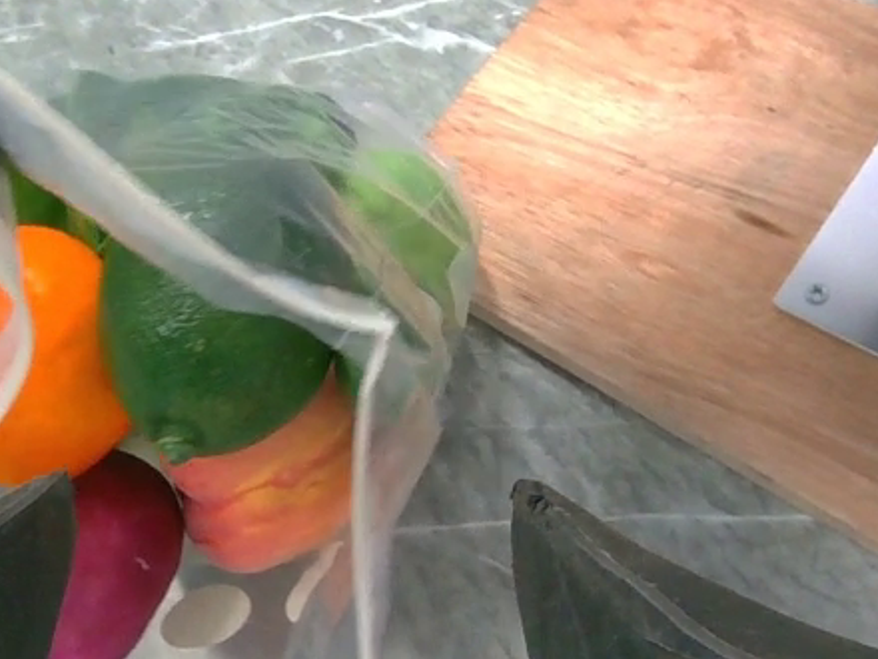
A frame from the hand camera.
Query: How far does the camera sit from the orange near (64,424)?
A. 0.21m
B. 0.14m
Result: A. 0.21m
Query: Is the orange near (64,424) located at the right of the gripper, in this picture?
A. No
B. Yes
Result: A. No
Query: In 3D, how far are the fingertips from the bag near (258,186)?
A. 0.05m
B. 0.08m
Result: B. 0.08m
